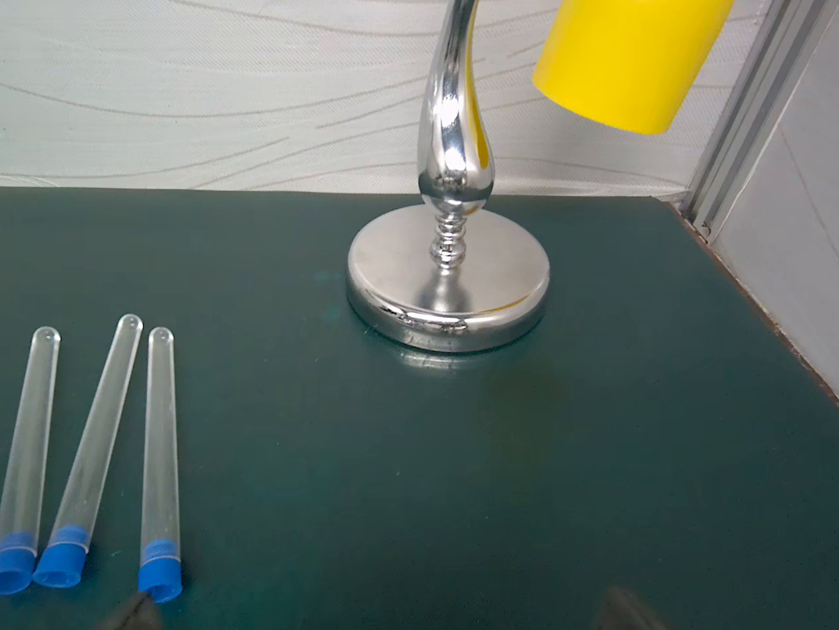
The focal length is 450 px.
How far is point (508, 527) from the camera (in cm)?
20.8
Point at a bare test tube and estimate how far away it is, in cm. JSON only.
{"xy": [61, 566], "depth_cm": 18.7}
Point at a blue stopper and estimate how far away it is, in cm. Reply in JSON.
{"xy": [158, 561], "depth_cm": 19.0}
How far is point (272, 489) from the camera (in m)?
0.22
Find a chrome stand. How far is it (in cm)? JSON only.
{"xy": [461, 294], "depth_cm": 29.9}
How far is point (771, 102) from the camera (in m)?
0.37
